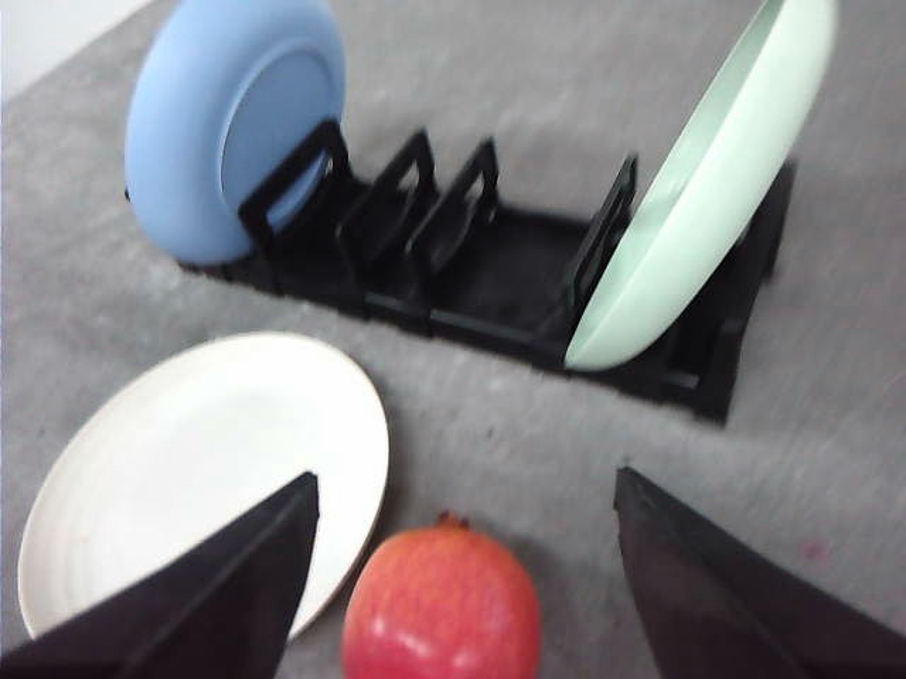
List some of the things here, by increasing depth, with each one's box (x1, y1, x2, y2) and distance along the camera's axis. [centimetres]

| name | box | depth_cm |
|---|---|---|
| light green plate | [566, 0, 837, 371] | 20.5 |
| red pomegranate | [343, 513, 541, 679] | 22.8 |
| blue plate | [125, 0, 345, 266] | 34.2 |
| white plate | [18, 332, 388, 637] | 38.8 |
| black dish rack | [180, 120, 794, 423] | 42.8 |

